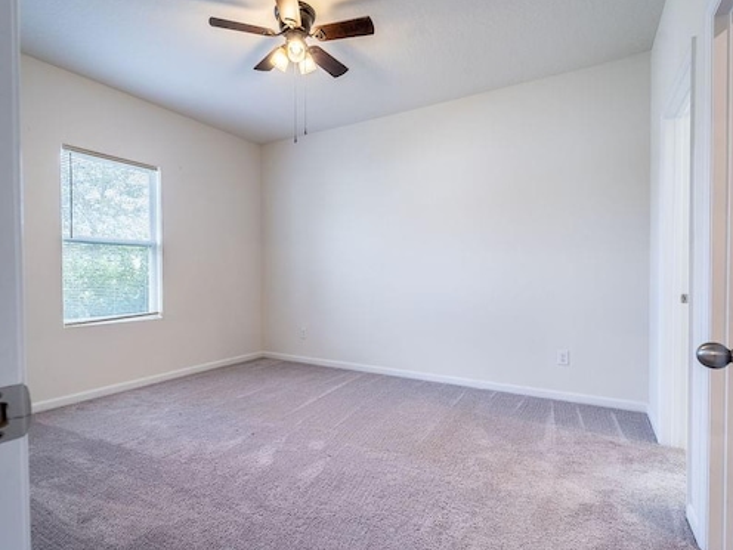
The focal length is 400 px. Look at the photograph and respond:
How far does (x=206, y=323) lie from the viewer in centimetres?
423

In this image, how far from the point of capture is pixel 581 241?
320 cm

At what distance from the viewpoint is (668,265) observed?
2.43 meters

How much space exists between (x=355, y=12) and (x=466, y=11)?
0.67 meters

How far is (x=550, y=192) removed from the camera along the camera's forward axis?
3311 mm

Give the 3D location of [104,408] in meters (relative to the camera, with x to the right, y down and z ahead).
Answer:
(-2.04, 1.04, 3.03)

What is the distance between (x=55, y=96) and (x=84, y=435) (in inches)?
99.6

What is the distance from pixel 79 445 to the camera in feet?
7.87

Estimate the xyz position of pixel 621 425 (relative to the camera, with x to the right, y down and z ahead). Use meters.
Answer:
(1.73, 1.03, 2.77)

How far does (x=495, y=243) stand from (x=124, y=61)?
3.25 meters

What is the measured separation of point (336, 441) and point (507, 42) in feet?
9.50

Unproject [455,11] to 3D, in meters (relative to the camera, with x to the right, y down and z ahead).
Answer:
(0.54, -1.59, 2.48)

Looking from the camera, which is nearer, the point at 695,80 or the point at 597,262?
the point at 695,80

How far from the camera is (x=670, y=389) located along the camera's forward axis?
2.45m

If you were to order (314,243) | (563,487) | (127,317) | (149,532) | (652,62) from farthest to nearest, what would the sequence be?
(314,243), (127,317), (652,62), (563,487), (149,532)

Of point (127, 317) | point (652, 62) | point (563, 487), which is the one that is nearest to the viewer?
point (563, 487)

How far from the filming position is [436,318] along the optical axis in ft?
12.5

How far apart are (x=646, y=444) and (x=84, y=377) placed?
13.4 ft

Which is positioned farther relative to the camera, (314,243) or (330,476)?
(314,243)

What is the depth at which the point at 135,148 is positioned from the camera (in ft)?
11.7

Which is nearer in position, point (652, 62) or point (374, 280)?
point (652, 62)

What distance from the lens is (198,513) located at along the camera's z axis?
1752 millimetres

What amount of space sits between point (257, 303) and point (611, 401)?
3.72 meters
